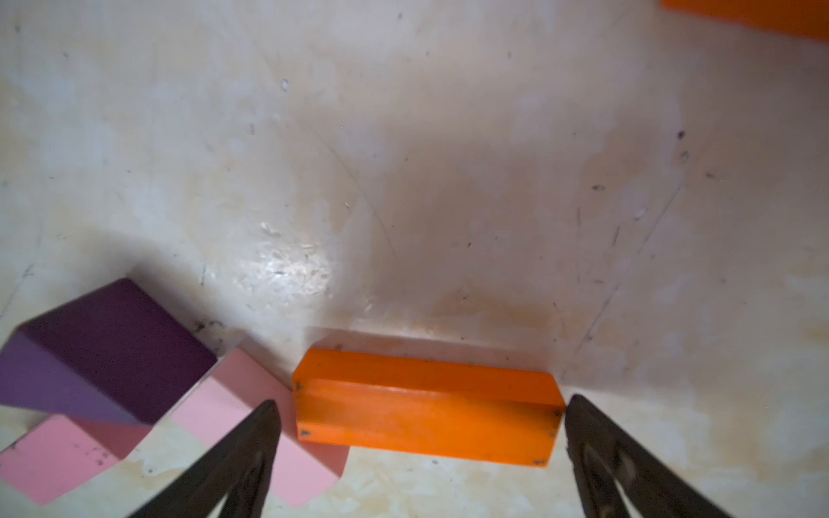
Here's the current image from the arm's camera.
Which is closer to the fingertips of the gripper in this image, the pink block seen at column 296, row 471 or the purple triangle seen at column 102, row 350? The pink block
In the photo, does the loose orange block seen at column 425, row 412 lie right or left of the purple triangle seen at column 102, row 350? Right
